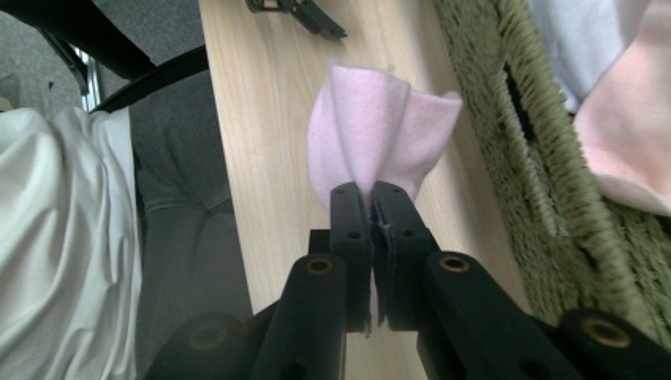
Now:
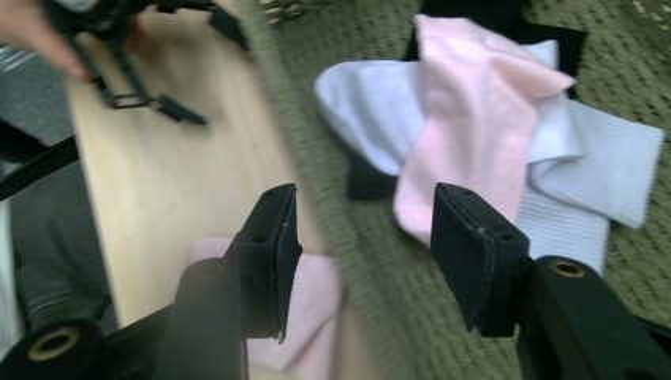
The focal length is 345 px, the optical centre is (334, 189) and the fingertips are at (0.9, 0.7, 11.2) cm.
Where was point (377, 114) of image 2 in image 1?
[565, 34]
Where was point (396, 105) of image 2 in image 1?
[591, 24]
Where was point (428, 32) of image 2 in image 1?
out of view
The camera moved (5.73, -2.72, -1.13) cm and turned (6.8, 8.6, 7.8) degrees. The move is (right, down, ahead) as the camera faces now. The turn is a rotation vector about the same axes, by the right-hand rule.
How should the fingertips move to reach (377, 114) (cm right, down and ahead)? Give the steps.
In image 1: (565, 34)
Lens distortion: small
With the camera's turn undone = (565, 34) rotated by (-6.8, -8.6, -7.8) degrees = (471, 68)
Parallax in x = 471 - 377 = 94 px
Pixels from centre = 471 - 334 = 137 px
Depth = (focal length × move right - pixels from centre × move ahead) / parallax = (345 × 5.73 - 137 × (-1.13)) / 94 = (1976.85 - (-154.81)) / 94 = 2131.66 / 94 = 22.7 cm
Right of the camera = (x - centre x) × depth / focal length = (377 - 334) × 22.7 / 345 = 2.8 cm
Down from the camera = (y - centre y) × depth / focal length = (114 - 189) × 22.7 / 345 = -4.9 cm
From the fingertips = (right, down, depth) - fingertips = (2.8, -4.9, 22.7) - (0.9, 0.7, 11.2) = (1.9, -5.6, 11.5) cm
Between the fingers? no
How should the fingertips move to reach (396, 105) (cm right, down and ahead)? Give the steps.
In image 1: (591, 24)
Lens distortion: small
With the camera's turn undone = (591, 24) rotated by (-6.8, -8.6, -7.8) degrees = (490, 58)
Parallax in x = 490 - 396 = 94 px
Pixels from centre = 490 - 334 = 156 px
Depth = (focal length × move right - pixels from centre × move ahead) / parallax = (345 × 5.73 - 156 × (-1.13)) / 94 = (1976.85 - (-176.28)) / 94 = 2153.13 / 94 = 22.9 cm
Right of the camera = (x - centre x) × depth / focal length = (396 - 334) × 22.9 / 345 = 4.1 cm
Down from the camera = (y - centre y) × depth / focal length = (105 - 189) × 22.9 / 345 = -5.6 cm
From the fingertips = (right, down, depth) - fingertips = (4.1, -5.6, 22.9) - (0.9, 0.7, 11.2) = (3.2, -6.3, 11.7) cm
Between the fingers? no
